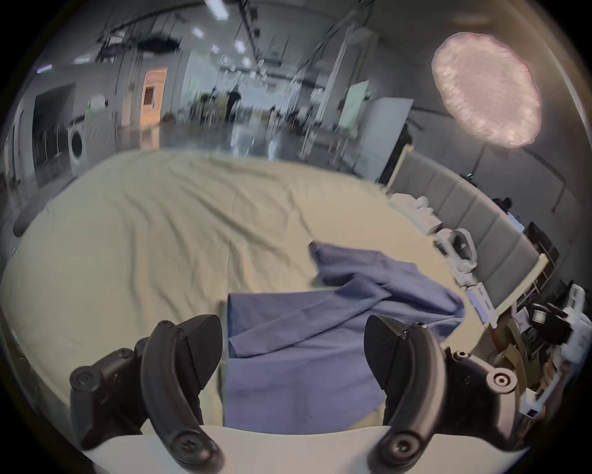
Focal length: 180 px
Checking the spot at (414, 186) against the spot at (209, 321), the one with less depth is the spot at (209, 321).
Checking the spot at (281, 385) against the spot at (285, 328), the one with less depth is the spot at (281, 385).
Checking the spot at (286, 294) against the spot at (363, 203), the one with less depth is the spot at (286, 294).
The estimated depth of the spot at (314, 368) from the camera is 194 mm.
